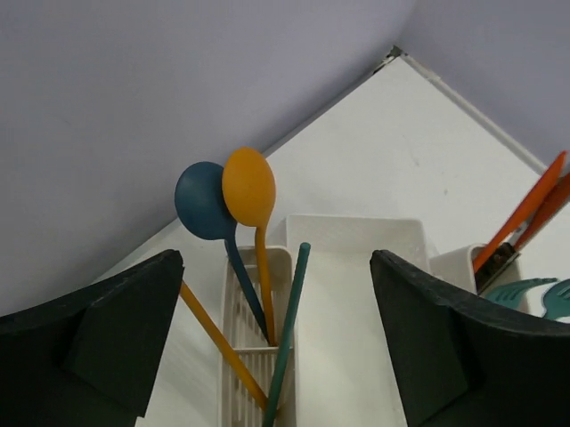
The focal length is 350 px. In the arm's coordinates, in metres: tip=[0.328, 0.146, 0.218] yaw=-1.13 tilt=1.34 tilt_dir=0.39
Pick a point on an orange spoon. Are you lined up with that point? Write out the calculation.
Orange spoon: pixel (248, 181)
Going straight down, the gripper lands at: (250, 308)
Error right in the picture ≈ -0.011 m
Error up in the picture ≈ 0.048 m
Picture right, in the arm's axes = (cos(yaw), sin(yaw)) = (cos(-1.13), sin(-1.13)) = (0.427, -0.904)
Picture up, in the arm's axes = (-sin(yaw), cos(yaw)) = (0.904, 0.427)
Move = error right · picture right + error up · picture up = -0.011 · (0.427, -0.904) + 0.048 · (0.904, 0.427) = (0.039, 0.030) m
Target = tip + move = (0.328, 0.146) + (0.039, 0.030) = (0.367, 0.176) m
Length of the move = √(0.039² + 0.030²) = 0.049 m
Lined up (within 0.02 m)? 0.049 ≥ 0.02, so no
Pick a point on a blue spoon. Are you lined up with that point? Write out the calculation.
Blue spoon: pixel (202, 211)
Going straight down, the gripper lands at: (250, 308)
Error right in the picture ≈ -0.034 m
Error up in the picture ≈ 0.033 m
Picture right, in the arm's axes = (cos(yaw), sin(yaw)) = (cos(-1.13), sin(-1.13)) = (0.427, -0.904)
Picture up, in the arm's axes = (-sin(yaw), cos(yaw)) = (0.904, 0.427)
Move = error right · picture right + error up · picture up = -0.034 · (0.427, -0.904) + 0.033 · (0.904, 0.427) = (0.015, 0.045) m
Target = tip + move = (0.328, 0.146) + (0.015, 0.045) = (0.343, 0.191) m
Length of the move = √(0.015² + 0.045²) = 0.047 m
Lined up (within 0.02 m)? 0.047 ≥ 0.02, so no
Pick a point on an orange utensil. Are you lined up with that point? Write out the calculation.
Orange utensil: pixel (545, 184)
Going straight down, the gripper lands at: (250, 308)
Error right in the picture ≈ 0.164 m
Error up in the picture ≈ 0.057 m
Picture right, in the arm's axes = (cos(yaw), sin(yaw)) = (cos(-1.13), sin(-1.13)) = (0.427, -0.904)
Picture up, in the arm's axes = (-sin(yaw), cos(yaw)) = (0.904, 0.427)
Move = error right · picture right + error up · picture up = 0.164 · (0.427, -0.904) + 0.057 · (0.904, 0.427) = (0.122, -0.124) m
Target = tip + move = (0.328, 0.146) + (0.122, -0.124) = (0.450, 0.022) m
Length of the move = √(0.122² + (-0.124)²) = 0.174 m
Lined up (within 0.02 m)? 0.174 ≥ 0.02, so no
